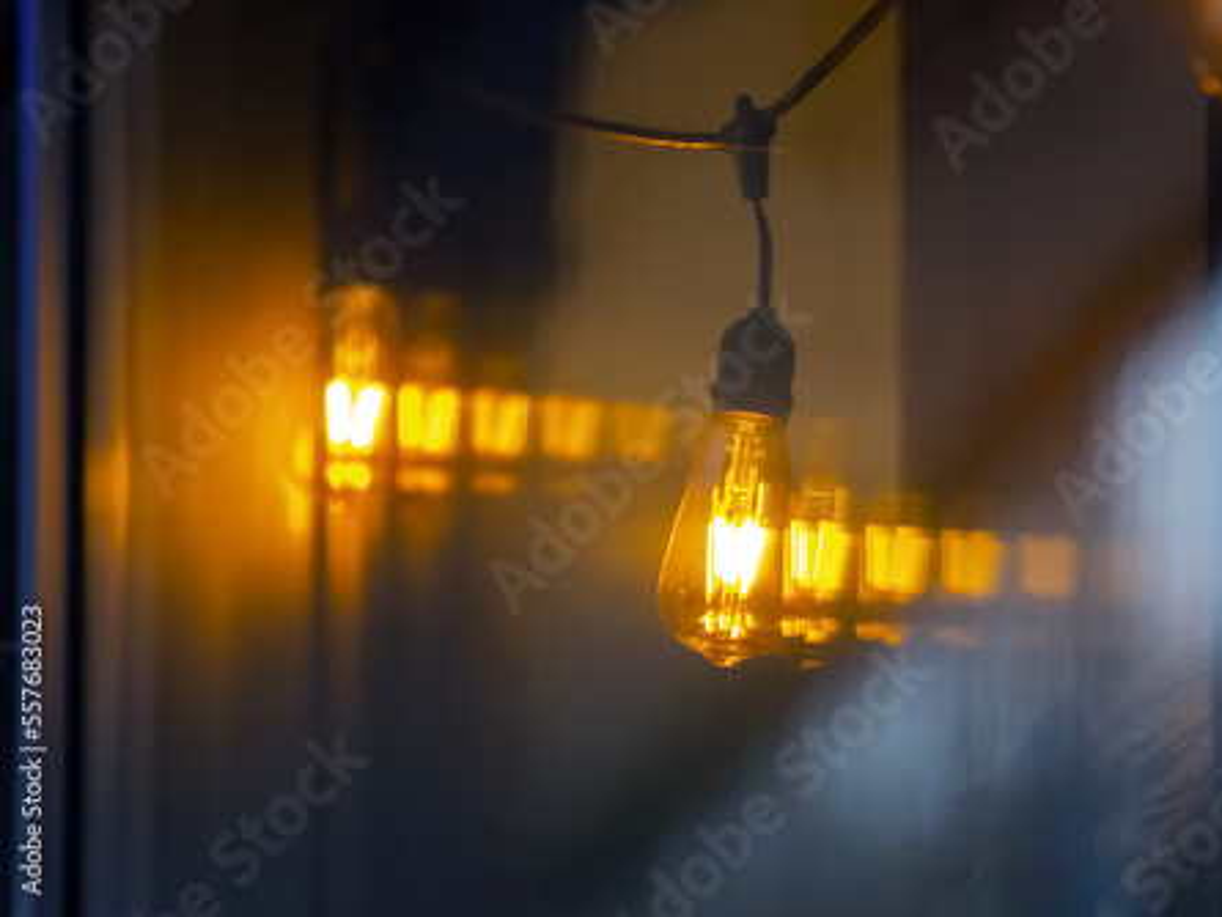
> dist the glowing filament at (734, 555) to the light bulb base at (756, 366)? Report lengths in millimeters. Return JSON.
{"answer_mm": 78}
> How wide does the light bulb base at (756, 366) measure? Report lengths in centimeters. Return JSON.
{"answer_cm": 4.3}
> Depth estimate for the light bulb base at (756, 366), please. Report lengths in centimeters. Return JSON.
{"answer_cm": 78.0}
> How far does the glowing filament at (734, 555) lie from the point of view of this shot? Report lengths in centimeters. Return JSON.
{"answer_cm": 79.3}
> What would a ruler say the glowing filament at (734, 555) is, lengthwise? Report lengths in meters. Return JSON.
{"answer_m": 0.031}
